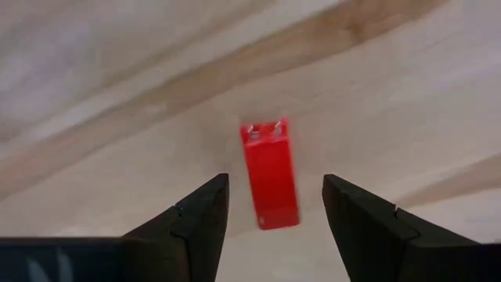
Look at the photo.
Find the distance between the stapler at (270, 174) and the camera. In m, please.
0.095 m
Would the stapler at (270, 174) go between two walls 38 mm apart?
Yes
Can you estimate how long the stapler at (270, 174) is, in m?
0.044 m
